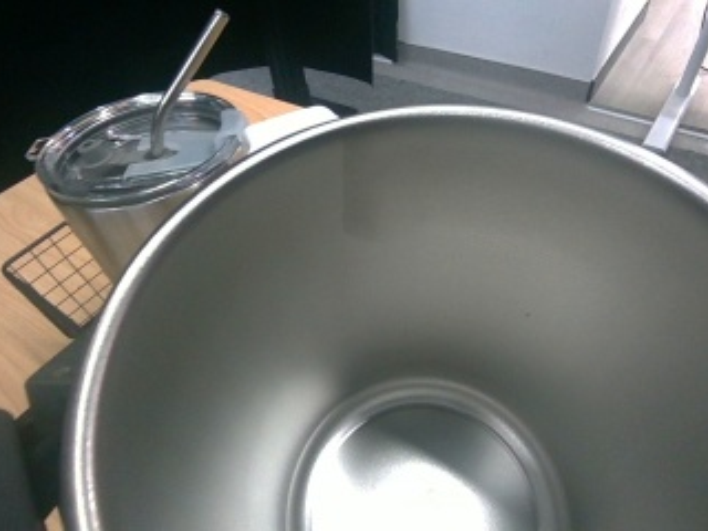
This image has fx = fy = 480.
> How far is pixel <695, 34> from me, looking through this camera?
Approximately 1.850m.
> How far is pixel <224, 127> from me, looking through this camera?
Approximately 0.209m.
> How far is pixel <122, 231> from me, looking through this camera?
Approximately 0.199m.
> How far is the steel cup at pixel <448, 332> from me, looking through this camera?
Approximately 0.113m.
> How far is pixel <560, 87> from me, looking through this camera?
Approximately 1.644m.
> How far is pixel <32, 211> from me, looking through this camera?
Approximately 0.472m.
